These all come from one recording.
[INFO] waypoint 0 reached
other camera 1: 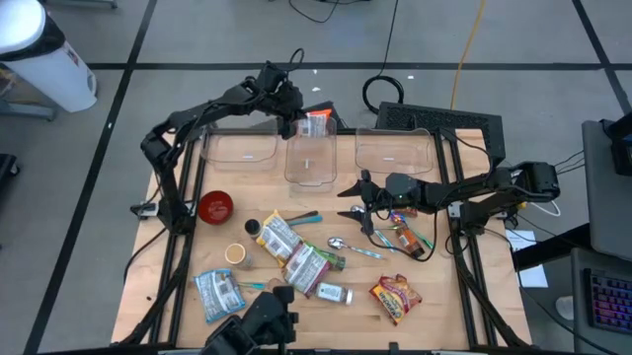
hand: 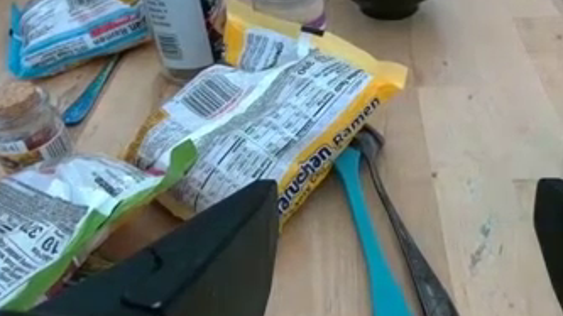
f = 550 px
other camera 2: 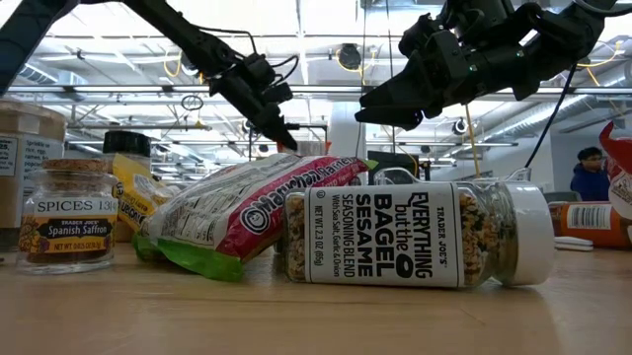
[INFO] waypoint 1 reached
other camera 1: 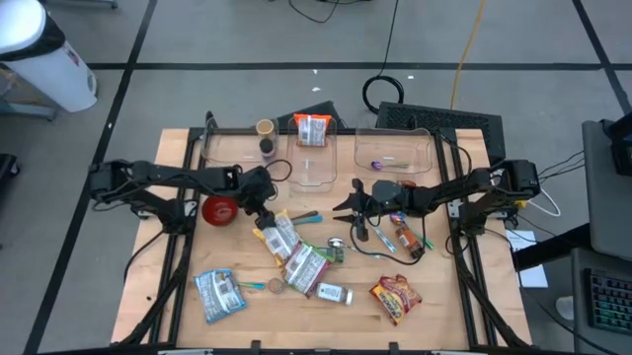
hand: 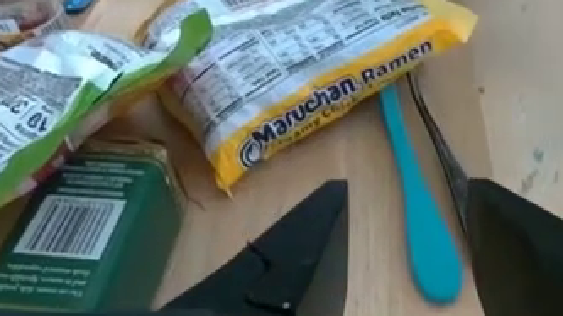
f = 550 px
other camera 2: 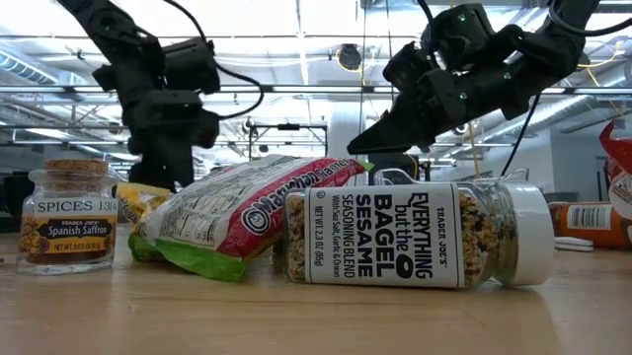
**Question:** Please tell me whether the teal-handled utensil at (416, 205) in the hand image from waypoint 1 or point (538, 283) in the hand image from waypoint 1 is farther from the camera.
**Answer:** teal-handled utensil at (416, 205) in the hand image from waypoint 1

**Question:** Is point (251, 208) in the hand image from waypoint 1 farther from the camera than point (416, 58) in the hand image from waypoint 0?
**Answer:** no

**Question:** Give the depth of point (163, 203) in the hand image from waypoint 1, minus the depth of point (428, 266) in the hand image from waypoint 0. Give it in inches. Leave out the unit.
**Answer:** -2.1

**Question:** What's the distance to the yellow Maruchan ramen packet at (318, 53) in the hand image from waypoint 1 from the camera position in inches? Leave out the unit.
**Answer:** 9.5

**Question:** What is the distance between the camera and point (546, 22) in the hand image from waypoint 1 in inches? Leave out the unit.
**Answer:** 12.3

